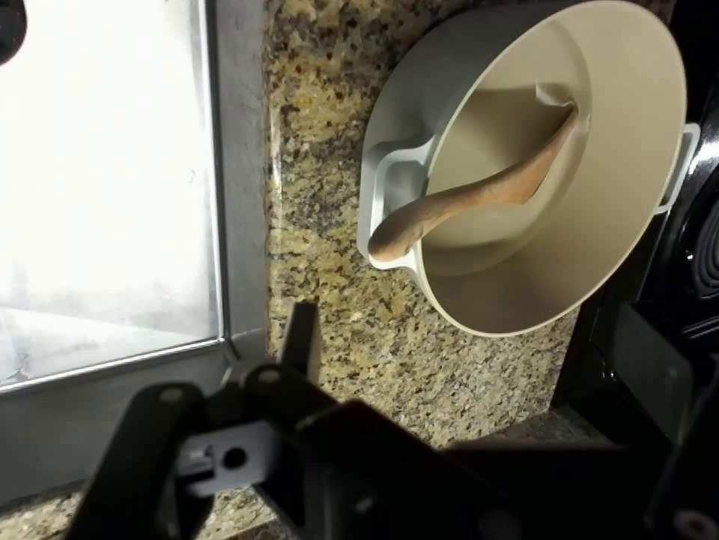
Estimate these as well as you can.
(1) Would you say the spot at (x=666, y=252) is behind the sink at (x=73, y=196), depth-wise, from the camera's view? (Y/N)
Solution: Y
(2) Need depth of the wooden spatula at (x=478, y=196) from the camera. Use m. Digits only.
Solution: 0.350
(3) Under 0.3 m from the camera, the spot at (x=43, y=92)? (Y/N)
Solution: N
(4) Compare the spot at (x=132, y=439) with the spot at (x=264, y=331): which one is closer to the camera?
Solution: spot at (x=132, y=439)
